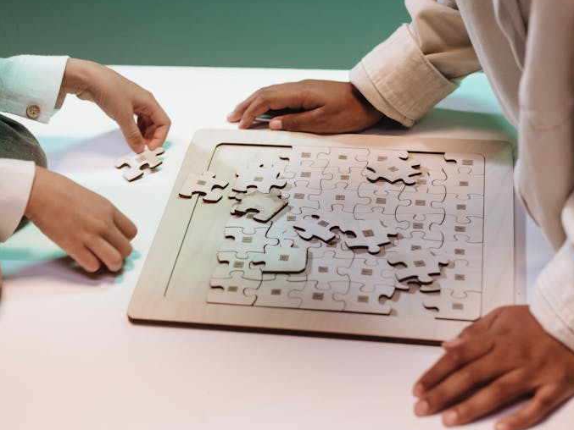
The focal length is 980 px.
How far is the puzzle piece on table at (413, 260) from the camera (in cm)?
113.3
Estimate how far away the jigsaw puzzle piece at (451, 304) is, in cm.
107.3
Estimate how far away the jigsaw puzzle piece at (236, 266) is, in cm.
115.5
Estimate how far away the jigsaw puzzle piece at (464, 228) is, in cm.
118.5
